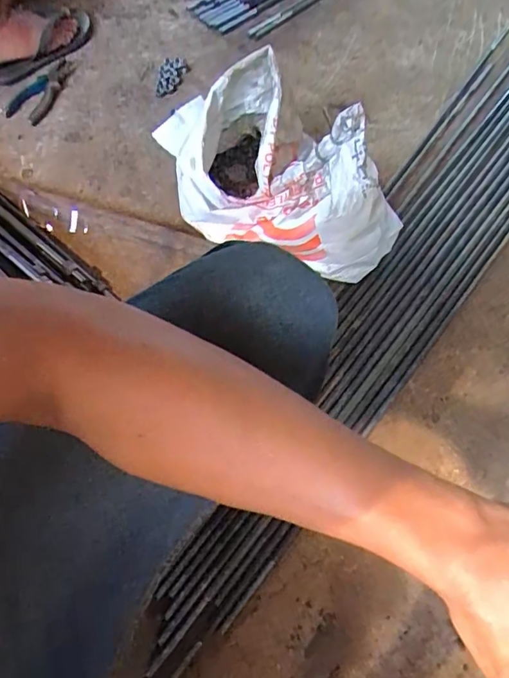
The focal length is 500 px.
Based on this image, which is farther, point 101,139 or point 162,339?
point 101,139

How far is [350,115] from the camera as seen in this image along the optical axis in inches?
23.10

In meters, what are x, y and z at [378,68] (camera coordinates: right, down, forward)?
(0.252, -0.549, 1.015)

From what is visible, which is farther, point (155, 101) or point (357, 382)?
point (155, 101)

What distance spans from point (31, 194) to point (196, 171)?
1.105ft

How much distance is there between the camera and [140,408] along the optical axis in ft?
0.779

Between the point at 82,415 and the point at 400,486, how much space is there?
0.164 metres

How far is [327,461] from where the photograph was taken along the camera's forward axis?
0.835ft

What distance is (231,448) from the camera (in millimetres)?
245

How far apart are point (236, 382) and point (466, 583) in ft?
0.504

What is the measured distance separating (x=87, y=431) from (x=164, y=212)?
66.8cm

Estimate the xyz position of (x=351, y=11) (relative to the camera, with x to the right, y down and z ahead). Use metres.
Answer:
(0.210, -0.707, 1.081)

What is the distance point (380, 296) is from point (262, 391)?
55.7cm

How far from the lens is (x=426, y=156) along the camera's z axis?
90.0 cm

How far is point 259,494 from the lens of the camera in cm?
25.5

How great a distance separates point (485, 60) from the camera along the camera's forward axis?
39.64 inches

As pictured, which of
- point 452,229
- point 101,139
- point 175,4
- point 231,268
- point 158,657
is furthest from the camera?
point 175,4

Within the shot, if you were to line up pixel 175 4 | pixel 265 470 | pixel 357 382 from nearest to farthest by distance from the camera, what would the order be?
1. pixel 265 470
2. pixel 357 382
3. pixel 175 4

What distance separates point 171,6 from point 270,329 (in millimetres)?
1085

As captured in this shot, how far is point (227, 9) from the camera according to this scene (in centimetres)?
104.0

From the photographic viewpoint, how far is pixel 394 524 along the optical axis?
0.249 m

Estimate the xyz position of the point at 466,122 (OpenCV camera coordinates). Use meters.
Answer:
(0.395, -0.403, 0.934)

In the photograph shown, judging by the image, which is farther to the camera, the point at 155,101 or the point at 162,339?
the point at 155,101
